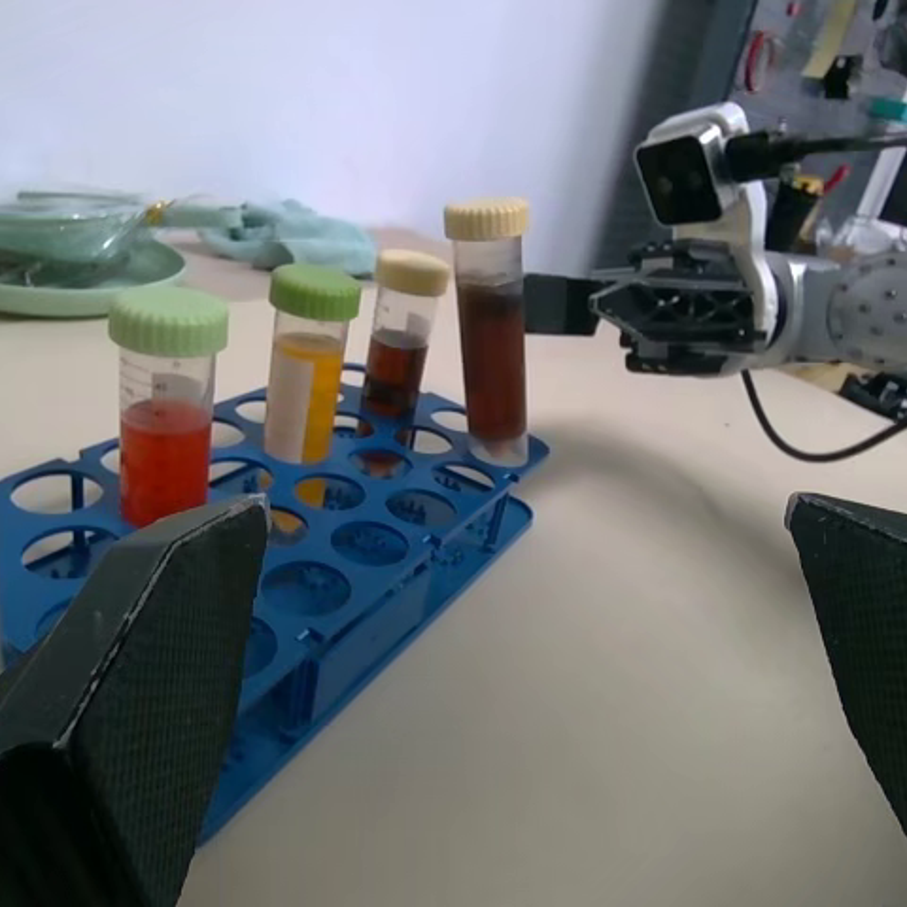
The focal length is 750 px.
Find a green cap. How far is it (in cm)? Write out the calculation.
Location: (172, 322)
Endpoints: (108, 322), (227, 322)
Apparent size = 227 - 108 = 119 px
Actual size: about 3.4 cm
Depth = focal length * actual size / apparent size = 750 * 3.4 / 119 = 21.4 cm
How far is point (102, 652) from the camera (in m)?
0.06
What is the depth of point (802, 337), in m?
0.37
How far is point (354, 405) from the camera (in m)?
0.36
